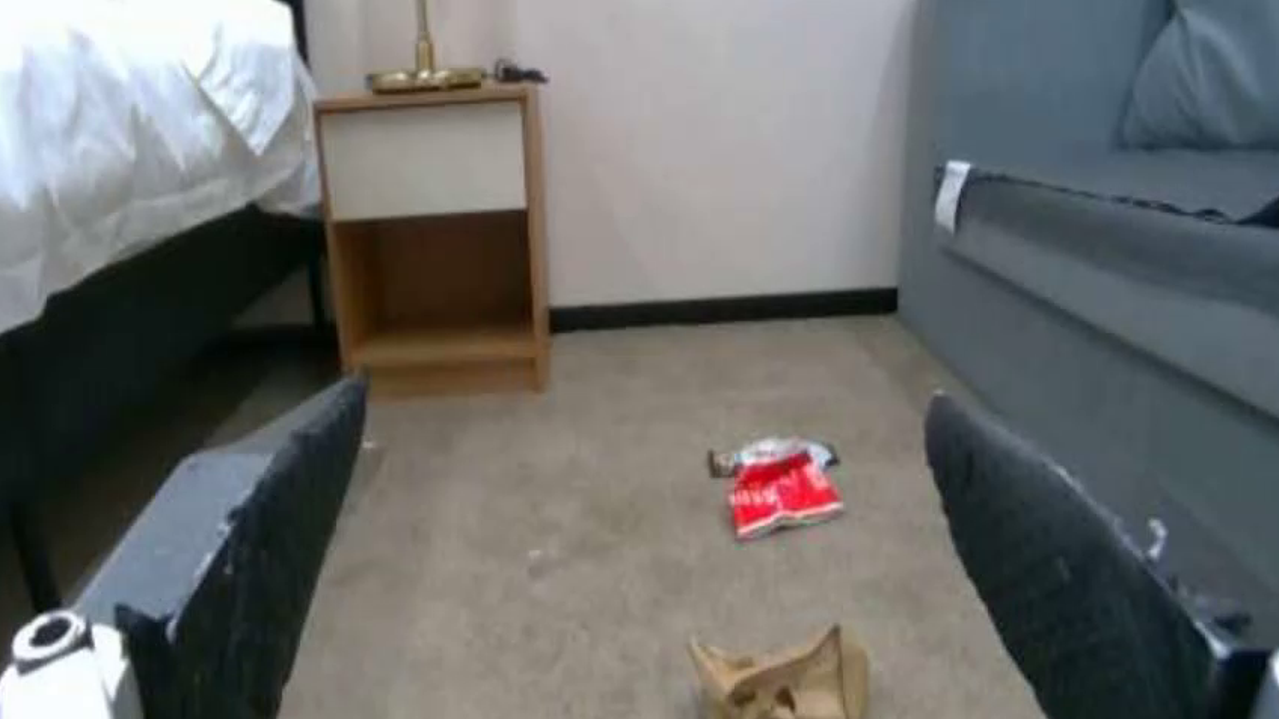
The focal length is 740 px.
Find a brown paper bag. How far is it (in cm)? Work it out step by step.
Pixel: (794, 694)
Edge pixels: (704, 694), (868, 680)
Span in the image = sqrt((868 - 704)^2 + (694 - 680)^2) = 165 px
True span: about 16.7 cm
Distance from the camera = focal length * true span / span in the image = 740 * 16.7 / 165 = 74.9 cm
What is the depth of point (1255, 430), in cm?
72.5
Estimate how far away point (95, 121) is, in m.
0.795
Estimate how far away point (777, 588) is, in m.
0.924
